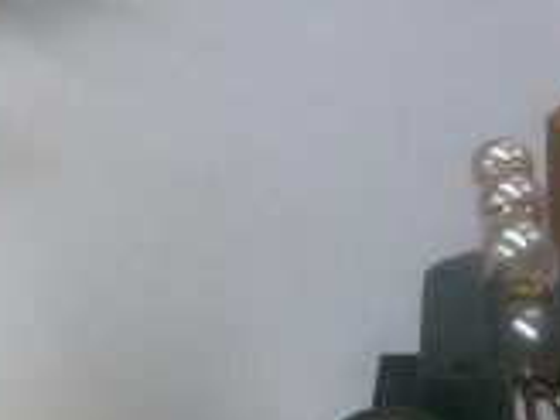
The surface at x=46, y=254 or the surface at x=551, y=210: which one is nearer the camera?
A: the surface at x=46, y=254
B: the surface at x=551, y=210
B
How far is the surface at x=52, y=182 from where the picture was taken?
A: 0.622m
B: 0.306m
B
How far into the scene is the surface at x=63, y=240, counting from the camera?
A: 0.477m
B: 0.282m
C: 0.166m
B
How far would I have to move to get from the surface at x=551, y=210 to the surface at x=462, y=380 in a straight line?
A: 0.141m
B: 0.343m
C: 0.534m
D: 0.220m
A
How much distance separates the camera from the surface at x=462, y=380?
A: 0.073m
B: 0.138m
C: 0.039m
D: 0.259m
A
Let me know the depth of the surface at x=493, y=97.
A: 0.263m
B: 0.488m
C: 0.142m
A
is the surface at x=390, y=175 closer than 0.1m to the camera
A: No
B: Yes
A
